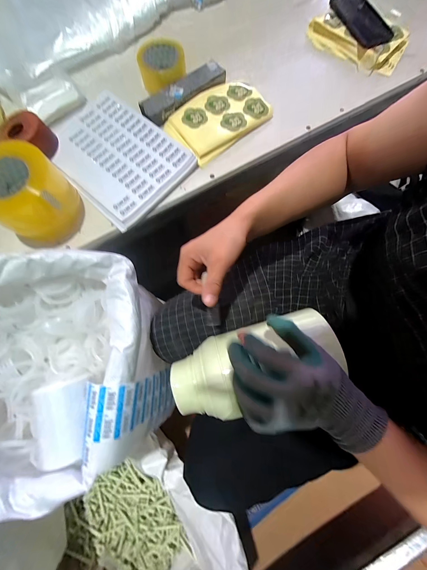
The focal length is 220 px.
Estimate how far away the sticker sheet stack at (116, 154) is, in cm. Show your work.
Edges: (76, 112), (164, 199)
Real size: about 25.4 cm
Apparent size = sqrt((164 - 76)^2 + (199 - 112)^2) = 124 px
Distance = focal length * real size / apparent size = 220 * 25.4 / 124 = 45.1 cm
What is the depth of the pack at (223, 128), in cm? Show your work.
Edges: (182, 143), (257, 90)
Real size: about 20.1 cm
Apparent size = sqrt((257 - 182)^2 + (143 - 90)^2) = 92 px
Distance = focal length * real size / apparent size = 220 * 20.1 / 92 = 48.1 cm
